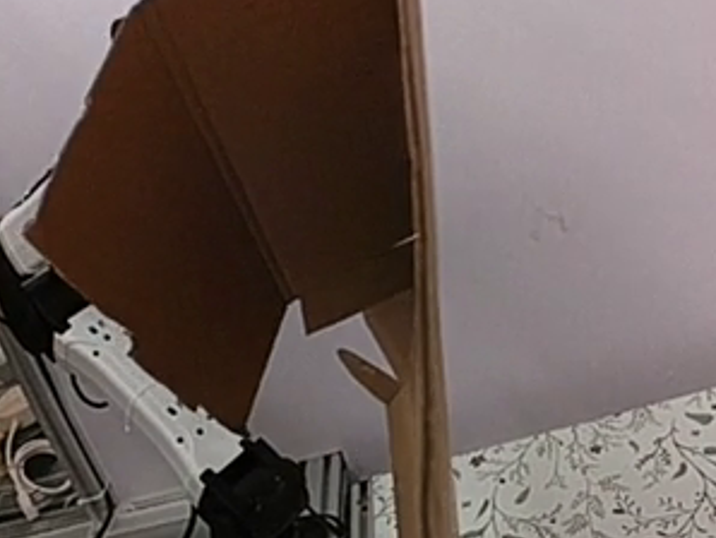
Prompt: depth from camera for the surface at [327, 474]
[centimetres] Digits only.
Response: 88.1

Prompt: Distance of the surface at [633, 428] from the lens? [centimetres] Digits only.
Response: 79.0

Prompt: How far from the camera would you say the surface at [493, 284] is? [centimetres] Digits only.
Response: 83.1

Prompt: How far off is the surface at [633, 428] from the surface at [464, 166]? [centimetres] Digits only.
Response: 31.4

Prompt: From this vantage point, how far off is the surface at [702, 66]? [centimetres] Digits only.
Response: 74.9

Prompt: I need the actual distance from the surface at [589, 46] to the surface at [702, 66], not the on-screen one. [centimetres] Digits only.
Response: 11.9

